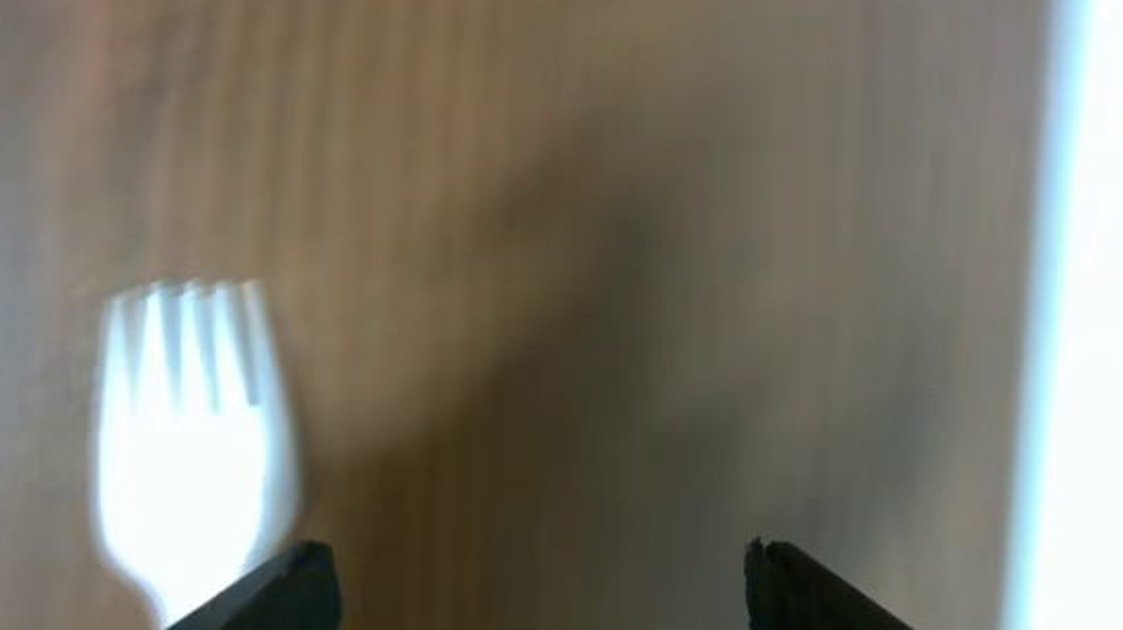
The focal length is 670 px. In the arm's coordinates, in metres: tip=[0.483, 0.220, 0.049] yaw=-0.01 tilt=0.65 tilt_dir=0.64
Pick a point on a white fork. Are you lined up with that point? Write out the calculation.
White fork: pixel (196, 495)
Where the gripper would land if lowered vertically: (386, 476)
Offset right in the picture: about -0.038 m
Offset up in the picture: about 0.002 m
Picture right, in the arm's axes = (cos(yaw), sin(yaw)) = (cos(-0.01), sin(-0.01)) = (1.000, -0.010)
Picture up, in the arm's axes = (-sin(yaw), cos(yaw)) = (0.010, 1.000)
Move = offset right * picture right + offset up * picture up = -0.038 * (1.000, -0.010) + 0.002 * (0.010, 1.000) = (-0.038, 0.002) m
Goal = tip + move = (0.483, 0.220) + (-0.038, 0.002) = (0.445, 0.222) m
Length of the move = sqrt((-0.038)^2 + 0.002^2) = 0.038 m
Lined up (within 0.02 m)? 0.038 >= 0.02, so no
